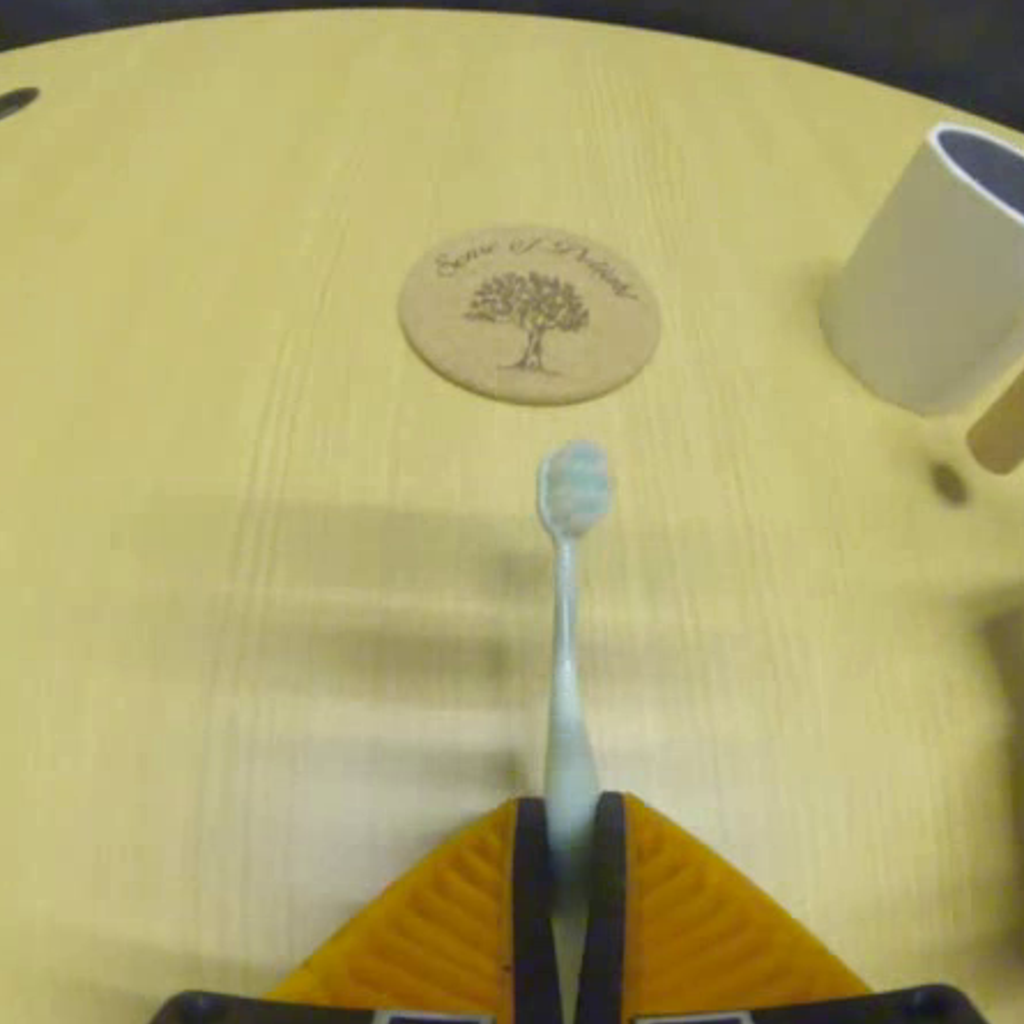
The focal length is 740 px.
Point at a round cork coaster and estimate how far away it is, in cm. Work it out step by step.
Pixel: (525, 307)
Endpoints: (401, 316), (659, 316)
Size in pixels = 659 - 401 = 258 px
Physical size: about 9.7 cm
Depth = focal length * physical size / size in pixels = 740 * 9.7 / 258 = 27.8 cm
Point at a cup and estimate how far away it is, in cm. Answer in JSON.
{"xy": [986, 249], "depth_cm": 20.2}
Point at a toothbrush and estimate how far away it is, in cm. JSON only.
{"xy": [576, 475], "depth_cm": 17.8}
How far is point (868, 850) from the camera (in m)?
0.183
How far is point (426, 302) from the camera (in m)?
0.257
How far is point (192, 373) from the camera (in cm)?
22.7
